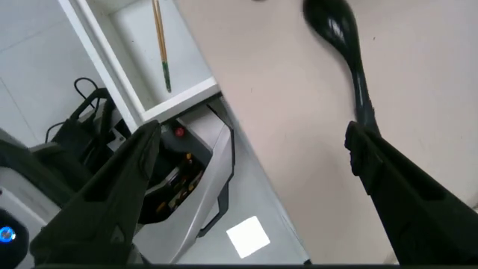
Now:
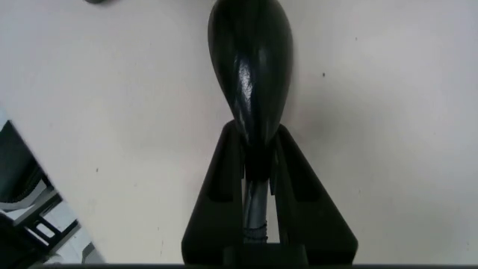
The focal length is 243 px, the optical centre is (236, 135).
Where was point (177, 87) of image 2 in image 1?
[296, 39]
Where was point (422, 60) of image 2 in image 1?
[421, 27]
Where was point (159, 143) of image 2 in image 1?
[284, 70]
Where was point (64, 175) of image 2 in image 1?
[231, 87]
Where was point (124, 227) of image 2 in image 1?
[261, 120]
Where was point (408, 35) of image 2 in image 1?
[413, 13]
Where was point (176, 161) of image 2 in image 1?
[293, 80]
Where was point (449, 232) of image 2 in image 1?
[443, 126]
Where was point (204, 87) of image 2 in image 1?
[309, 39]
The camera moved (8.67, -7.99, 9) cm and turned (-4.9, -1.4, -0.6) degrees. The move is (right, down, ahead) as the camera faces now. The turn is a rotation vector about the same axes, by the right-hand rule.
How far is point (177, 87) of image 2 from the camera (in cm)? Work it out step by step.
Match in image 1: (296, 39)
Lens distortion: small
With the camera's turn undone = (296, 39) rotated by (4.9, 1.4, 0.6) degrees = (306, 14)
Shift in x = 306 - 177 = 129 px
Pixels from centre = 306 - 236 = 70 px
Depth = (focal length * move right - pixels from centre * move ahead) / shift = (243 * 8.67 - 70 * 9) / 129 = (2106.81 - 630) / 129 = 1476.81 / 129 = 11.4 cm
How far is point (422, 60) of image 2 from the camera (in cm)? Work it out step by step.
Match in image 1: (421, 27)
Lens distortion: too large to triangulate
Estimated depth ≈ 11.6 cm
